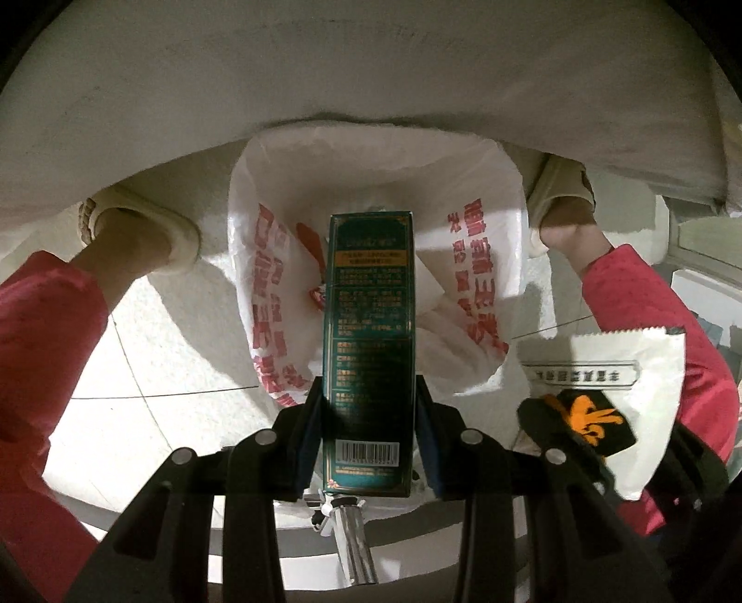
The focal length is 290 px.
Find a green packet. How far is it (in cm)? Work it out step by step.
Pixel: (369, 298)
Opposite edges: (323, 353), (414, 354)
Size in the image = √((414 − 323)² + (354 − 353)²) = 91 px
True size ≈ 3.3 cm
Depth = focal length × true size / size in the image = 290 × 3.3 / 91 = 10.5 cm
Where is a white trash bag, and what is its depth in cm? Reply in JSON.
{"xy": [459, 185], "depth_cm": 24.5}
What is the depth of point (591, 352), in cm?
8.0
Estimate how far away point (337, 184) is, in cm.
28.2
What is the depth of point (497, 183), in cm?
20.7
